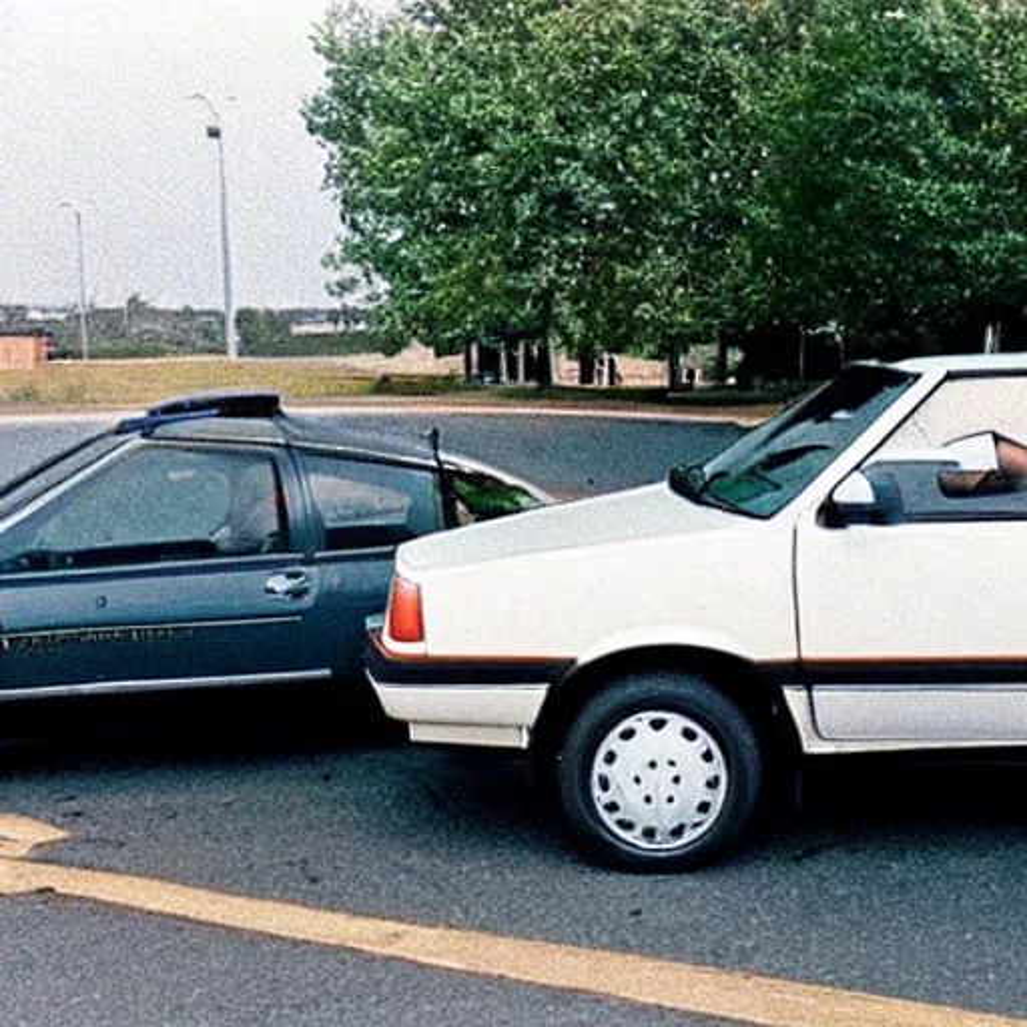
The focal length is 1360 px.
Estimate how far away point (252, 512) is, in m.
5.160
